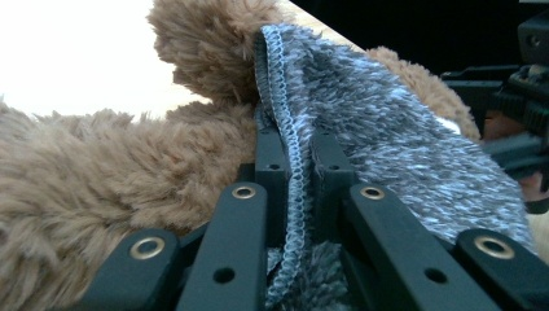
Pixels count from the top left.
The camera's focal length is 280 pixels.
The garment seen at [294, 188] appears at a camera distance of nine centimetres.
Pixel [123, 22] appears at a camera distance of thirty-three centimetres.
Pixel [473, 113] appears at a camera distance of twenty-one centimetres.
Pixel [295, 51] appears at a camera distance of twelve centimetres.
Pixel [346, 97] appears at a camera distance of twelve centimetres.
